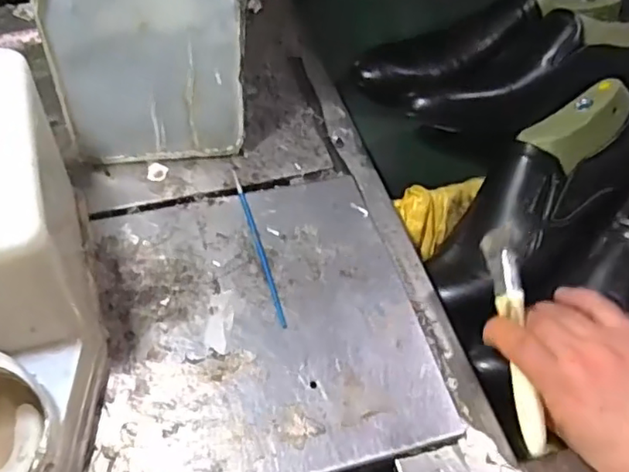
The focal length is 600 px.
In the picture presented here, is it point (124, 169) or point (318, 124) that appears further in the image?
point (318, 124)

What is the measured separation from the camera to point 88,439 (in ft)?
1.217

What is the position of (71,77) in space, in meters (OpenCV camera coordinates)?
(-0.183, -0.119, 0.442)

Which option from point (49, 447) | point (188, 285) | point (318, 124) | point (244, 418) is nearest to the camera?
point (49, 447)

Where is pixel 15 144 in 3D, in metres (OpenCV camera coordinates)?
(-0.159, -0.049, 0.310)

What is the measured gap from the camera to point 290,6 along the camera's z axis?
2.277ft

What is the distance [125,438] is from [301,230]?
211 mm

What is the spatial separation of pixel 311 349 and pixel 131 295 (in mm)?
141

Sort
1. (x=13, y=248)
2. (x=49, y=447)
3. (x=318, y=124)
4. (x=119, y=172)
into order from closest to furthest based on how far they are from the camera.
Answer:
(x=13, y=248) → (x=49, y=447) → (x=119, y=172) → (x=318, y=124)

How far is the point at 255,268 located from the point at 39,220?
202 millimetres

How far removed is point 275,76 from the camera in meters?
0.593

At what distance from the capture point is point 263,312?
447mm

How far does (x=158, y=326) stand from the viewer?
0.430m

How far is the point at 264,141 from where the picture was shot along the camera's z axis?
0.551 metres

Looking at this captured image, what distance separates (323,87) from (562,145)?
0.228 m

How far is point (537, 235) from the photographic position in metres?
0.521

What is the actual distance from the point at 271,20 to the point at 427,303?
37.0 cm

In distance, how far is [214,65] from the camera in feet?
1.525

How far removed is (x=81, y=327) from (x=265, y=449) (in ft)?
0.472

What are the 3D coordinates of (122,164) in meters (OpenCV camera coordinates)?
(-0.168, -0.063, 0.515)

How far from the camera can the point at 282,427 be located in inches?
15.85

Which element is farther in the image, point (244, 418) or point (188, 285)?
point (188, 285)

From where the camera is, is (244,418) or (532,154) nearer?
(244,418)
